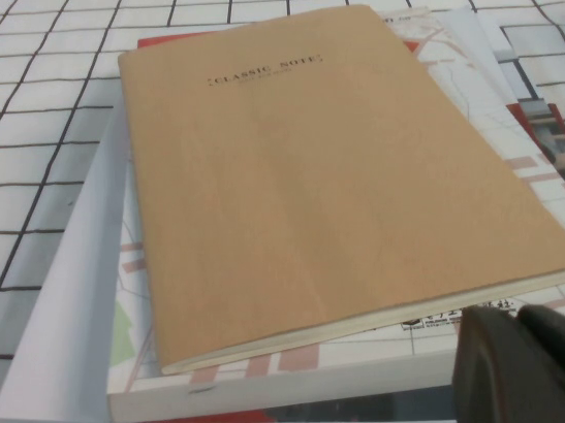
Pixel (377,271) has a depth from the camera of 23 centimeters.
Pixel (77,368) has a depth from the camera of 25 centimeters.
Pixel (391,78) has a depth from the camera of 33 centimeters.
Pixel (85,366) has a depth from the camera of 25 centimeters.
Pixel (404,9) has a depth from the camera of 44 centimeters.
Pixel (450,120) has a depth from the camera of 30 centimeters.
